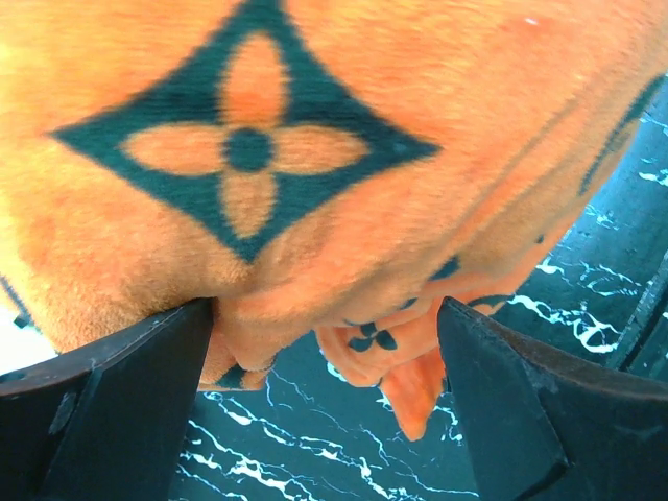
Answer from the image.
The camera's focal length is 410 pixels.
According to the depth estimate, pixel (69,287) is 11.7 cm from the camera.
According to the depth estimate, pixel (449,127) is 10.7 cm from the camera.
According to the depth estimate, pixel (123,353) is 9.0 cm from the camera.
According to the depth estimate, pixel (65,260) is 11.3 cm from the camera.
